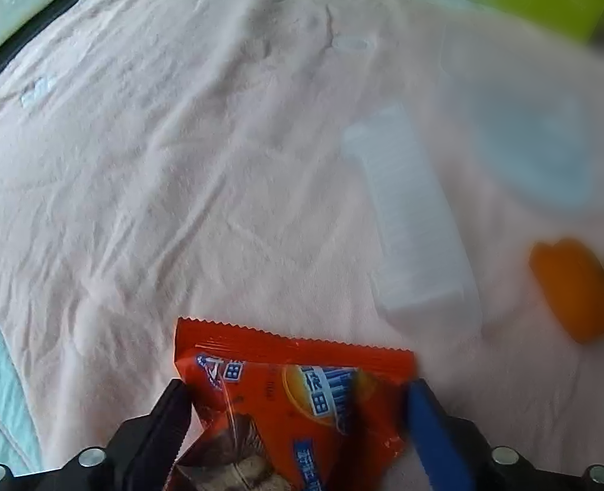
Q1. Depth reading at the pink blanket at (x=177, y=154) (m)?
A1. 0.179

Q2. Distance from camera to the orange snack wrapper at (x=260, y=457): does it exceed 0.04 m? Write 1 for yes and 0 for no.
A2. 1

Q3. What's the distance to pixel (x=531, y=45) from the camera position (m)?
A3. 0.226

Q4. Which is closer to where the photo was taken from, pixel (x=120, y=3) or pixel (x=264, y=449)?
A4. pixel (x=264, y=449)

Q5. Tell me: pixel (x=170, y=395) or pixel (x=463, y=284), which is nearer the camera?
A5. pixel (x=170, y=395)

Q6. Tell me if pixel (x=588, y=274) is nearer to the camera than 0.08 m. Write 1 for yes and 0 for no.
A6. 0

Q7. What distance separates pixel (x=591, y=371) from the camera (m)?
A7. 0.113

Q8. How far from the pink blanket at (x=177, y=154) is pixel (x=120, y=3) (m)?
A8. 0.312

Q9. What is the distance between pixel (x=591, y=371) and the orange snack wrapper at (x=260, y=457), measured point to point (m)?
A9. 0.139

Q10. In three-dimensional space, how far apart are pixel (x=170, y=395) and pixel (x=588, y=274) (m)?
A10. 0.157

